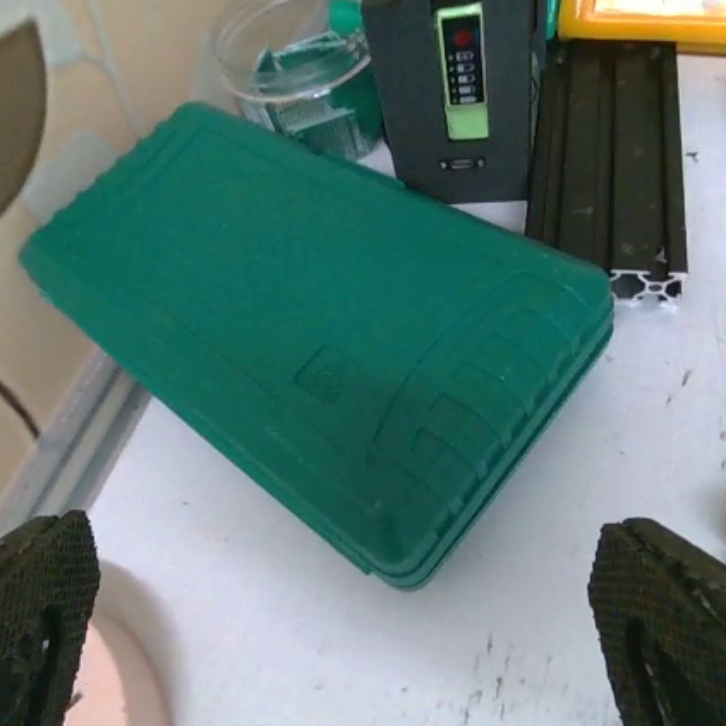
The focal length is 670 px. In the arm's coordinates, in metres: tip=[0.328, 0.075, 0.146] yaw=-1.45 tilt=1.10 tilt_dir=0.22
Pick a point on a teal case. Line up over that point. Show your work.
Teal case: pixel (375, 349)
Going straight down, the gripper lands at: (448, 694)
Error right in the image ≈ -0.010 m
Error up in the image ≈ 0.097 m
Image right, in the arm's axes = (cos(yaw), sin(yaw)) = (cos(-1.45), sin(-1.45)) = (0.121, -0.993)
Image up, in the arm's axes = (-sin(yaw), cos(yaw)) = (0.993, 0.121)
Move = error right × image right + error up × image up = -0.010 × (0.121, -0.993) + 0.097 × (0.993, 0.121) = (0.095, 0.022) m
Goal = tip + move = (0.328, 0.075) + (0.095, 0.022) = (0.423, 0.097) m
Distance to move = √(0.095² + 0.022²) = 0.098 m
Already lined up (within 0.02 m)? 0.098 ≥ 0.02, so no
